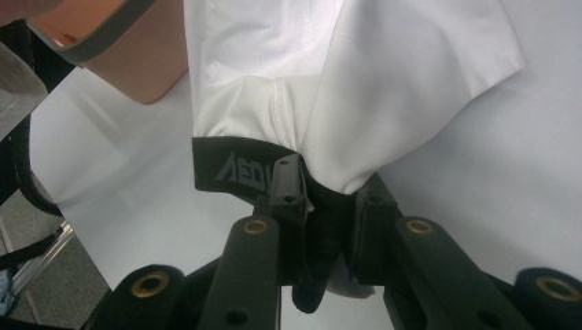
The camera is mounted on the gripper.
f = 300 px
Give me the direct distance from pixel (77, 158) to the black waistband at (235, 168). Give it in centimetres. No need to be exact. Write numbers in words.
twenty-seven centimetres
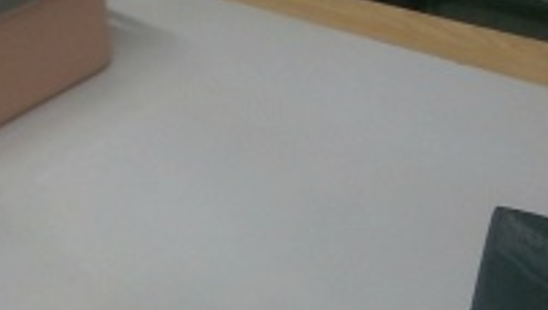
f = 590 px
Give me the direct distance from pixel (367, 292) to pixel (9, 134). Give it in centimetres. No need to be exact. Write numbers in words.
twenty-four centimetres
